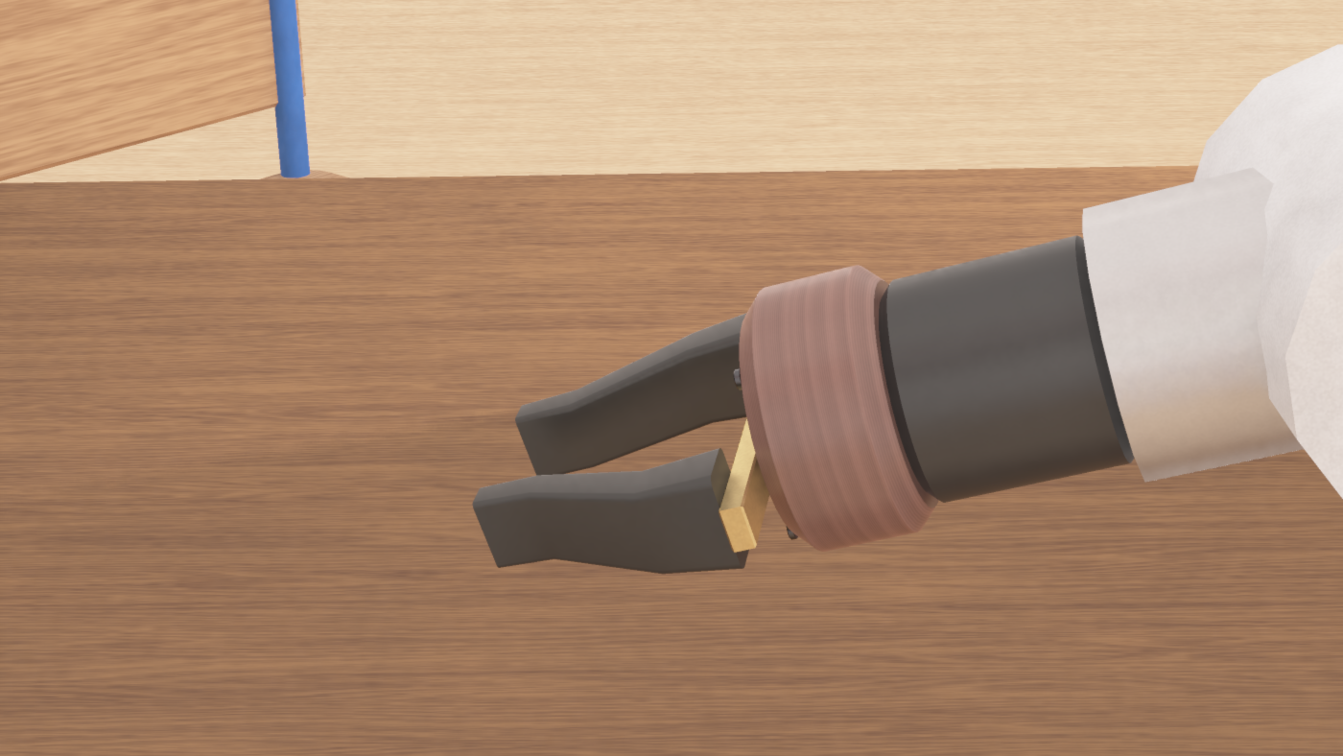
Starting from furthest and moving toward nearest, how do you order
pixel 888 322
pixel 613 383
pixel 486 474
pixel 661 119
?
pixel 661 119, pixel 486 474, pixel 613 383, pixel 888 322

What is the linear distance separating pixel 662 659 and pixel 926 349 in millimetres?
349

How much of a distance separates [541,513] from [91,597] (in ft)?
1.358

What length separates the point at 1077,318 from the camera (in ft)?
1.632

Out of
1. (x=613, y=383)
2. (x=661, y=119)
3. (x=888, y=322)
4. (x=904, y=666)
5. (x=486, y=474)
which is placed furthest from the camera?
(x=661, y=119)

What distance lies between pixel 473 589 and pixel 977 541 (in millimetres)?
211

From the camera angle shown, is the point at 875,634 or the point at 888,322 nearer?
the point at 888,322

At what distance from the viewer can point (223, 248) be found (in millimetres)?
1289

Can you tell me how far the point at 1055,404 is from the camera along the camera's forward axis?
1.641 feet

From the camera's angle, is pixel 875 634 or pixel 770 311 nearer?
pixel 770 311

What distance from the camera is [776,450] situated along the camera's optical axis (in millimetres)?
512

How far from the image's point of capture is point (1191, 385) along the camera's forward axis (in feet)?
1.596

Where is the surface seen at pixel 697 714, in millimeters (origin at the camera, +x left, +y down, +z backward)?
(-10, 122, -795)

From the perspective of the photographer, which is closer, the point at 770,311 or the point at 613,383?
the point at 770,311

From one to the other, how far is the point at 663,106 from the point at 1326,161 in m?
3.602

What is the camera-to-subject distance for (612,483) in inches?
20.42

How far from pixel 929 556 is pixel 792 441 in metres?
0.408

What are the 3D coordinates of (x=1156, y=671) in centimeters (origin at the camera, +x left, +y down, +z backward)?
(-18.0, 10.9, -81.7)

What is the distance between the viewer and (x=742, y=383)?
52.0 cm

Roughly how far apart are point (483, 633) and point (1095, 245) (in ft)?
1.357

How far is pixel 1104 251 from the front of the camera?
0.497 m

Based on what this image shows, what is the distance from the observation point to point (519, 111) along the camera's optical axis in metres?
4.028

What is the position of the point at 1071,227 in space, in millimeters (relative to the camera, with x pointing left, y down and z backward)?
(-235, -88, -1293)
